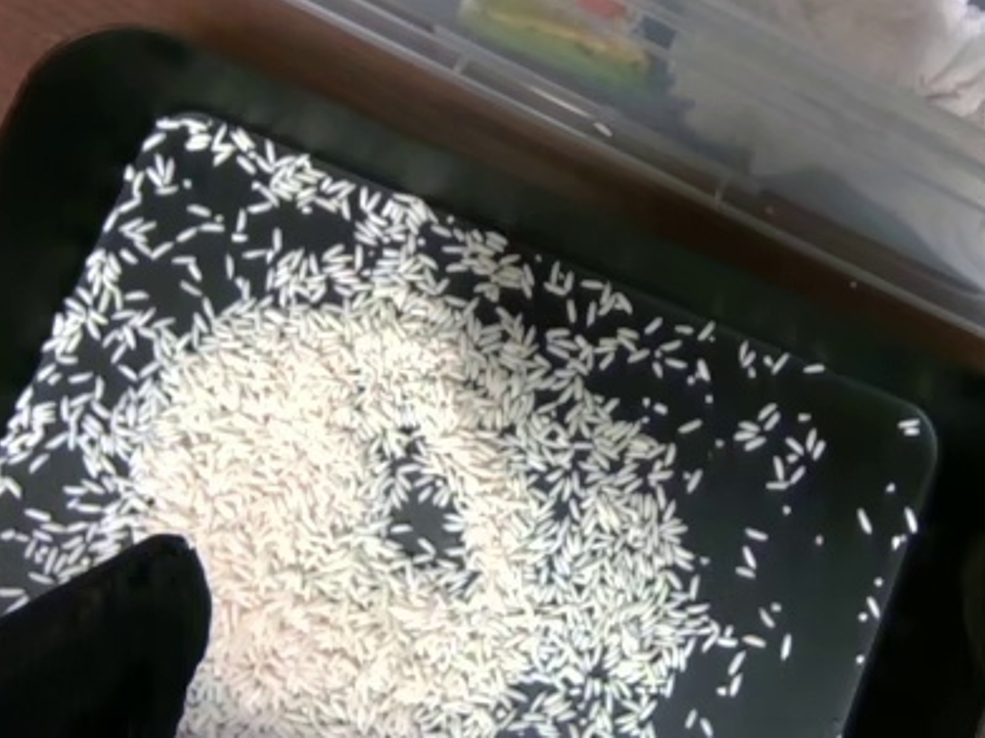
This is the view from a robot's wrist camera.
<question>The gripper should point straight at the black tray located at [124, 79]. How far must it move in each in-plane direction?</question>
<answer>Slide 11.7 cm left and 2.8 cm up.</answer>
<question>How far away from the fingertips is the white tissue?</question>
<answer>About 17.7 cm straight-line.</answer>
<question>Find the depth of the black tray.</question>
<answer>About 21.0 cm.</answer>
